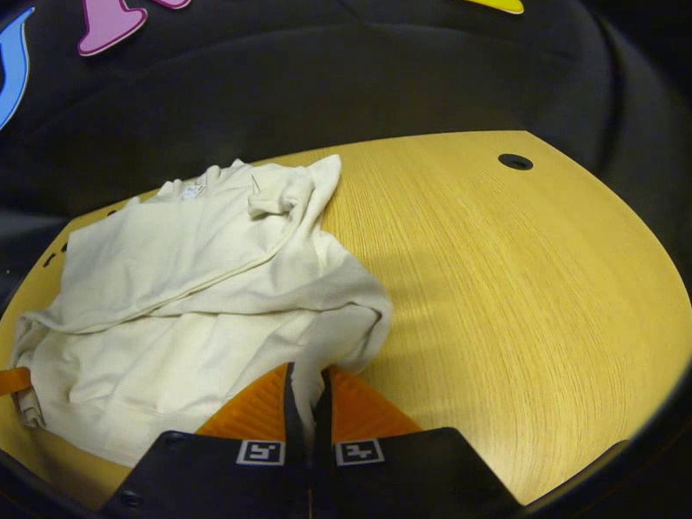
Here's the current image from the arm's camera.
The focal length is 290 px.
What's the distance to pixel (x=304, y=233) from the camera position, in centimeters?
24.8cm.
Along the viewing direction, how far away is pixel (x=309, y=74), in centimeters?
31.4cm.
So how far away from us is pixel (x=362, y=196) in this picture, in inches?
13.1in.
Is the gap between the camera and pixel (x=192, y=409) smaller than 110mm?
No.
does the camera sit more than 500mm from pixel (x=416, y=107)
No.
